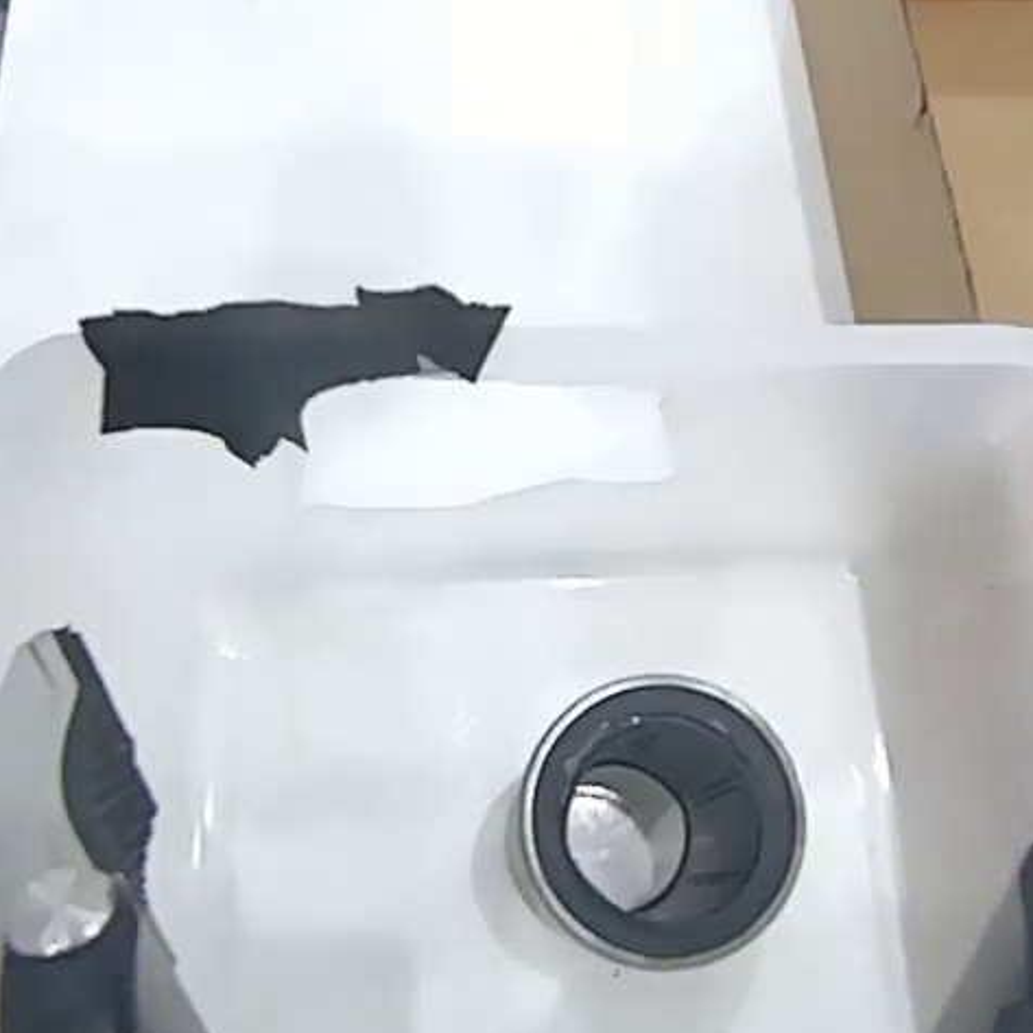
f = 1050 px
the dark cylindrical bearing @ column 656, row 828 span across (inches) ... 2.0
